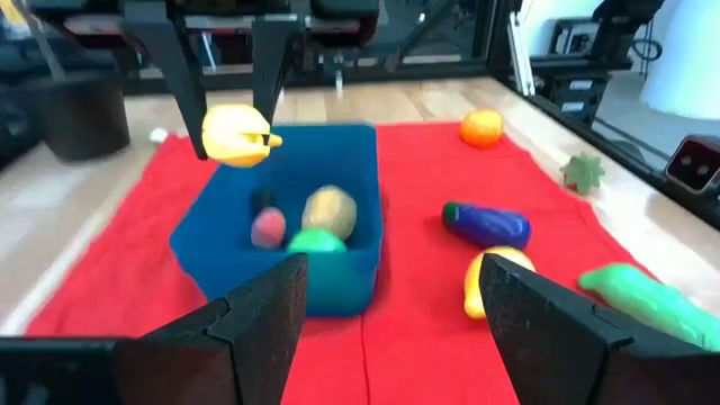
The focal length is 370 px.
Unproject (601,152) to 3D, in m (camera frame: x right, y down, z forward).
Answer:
(0.301, -0.068, 0.457)

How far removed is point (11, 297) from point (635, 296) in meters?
0.424

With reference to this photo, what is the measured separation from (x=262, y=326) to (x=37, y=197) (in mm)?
446

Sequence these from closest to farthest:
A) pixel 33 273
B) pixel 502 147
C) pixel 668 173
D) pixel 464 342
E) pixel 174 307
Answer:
pixel 464 342 → pixel 174 307 → pixel 33 273 → pixel 668 173 → pixel 502 147

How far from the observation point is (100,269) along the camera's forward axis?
28.1cm

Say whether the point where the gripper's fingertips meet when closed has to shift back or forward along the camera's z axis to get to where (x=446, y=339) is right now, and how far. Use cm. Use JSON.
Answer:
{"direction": "forward", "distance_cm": 11.7}

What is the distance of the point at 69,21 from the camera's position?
202 mm

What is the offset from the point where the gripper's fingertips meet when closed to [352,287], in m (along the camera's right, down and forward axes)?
(-0.017, 0.030, 0.113)

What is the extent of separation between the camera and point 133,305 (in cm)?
24.7

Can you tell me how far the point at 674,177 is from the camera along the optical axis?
0.358m

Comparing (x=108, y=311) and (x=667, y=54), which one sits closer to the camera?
(x=108, y=311)

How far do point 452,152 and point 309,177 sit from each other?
0.179m

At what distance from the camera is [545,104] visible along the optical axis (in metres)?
0.577

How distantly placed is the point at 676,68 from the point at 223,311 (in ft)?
12.452

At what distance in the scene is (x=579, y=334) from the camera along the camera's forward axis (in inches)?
2.49

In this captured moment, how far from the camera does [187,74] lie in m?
0.208

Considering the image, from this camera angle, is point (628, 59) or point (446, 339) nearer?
point (446, 339)

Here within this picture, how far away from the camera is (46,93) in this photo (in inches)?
14.90

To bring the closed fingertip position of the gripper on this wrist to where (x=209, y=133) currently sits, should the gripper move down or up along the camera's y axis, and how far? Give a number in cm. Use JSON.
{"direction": "up", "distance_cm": 5.8}

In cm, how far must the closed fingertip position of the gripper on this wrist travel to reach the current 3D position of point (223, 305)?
5.4

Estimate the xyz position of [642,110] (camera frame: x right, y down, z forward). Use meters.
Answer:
(2.223, -0.762, 2.867)

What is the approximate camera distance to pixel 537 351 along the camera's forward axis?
0.251ft

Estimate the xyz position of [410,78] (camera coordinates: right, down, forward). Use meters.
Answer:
(0.089, -0.245, 0.693)

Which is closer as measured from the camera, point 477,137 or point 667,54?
point 477,137

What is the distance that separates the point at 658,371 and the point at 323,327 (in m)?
0.206

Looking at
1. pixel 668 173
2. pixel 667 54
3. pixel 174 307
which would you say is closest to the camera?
pixel 174 307

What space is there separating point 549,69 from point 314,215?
0.643m
